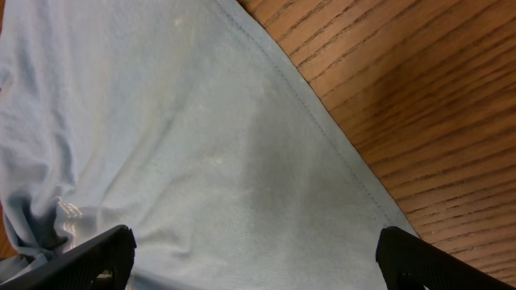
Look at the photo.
distance from fingertips to the grey cloth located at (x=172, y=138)? (Unit: cm)
Answer: 12.6 centimetres
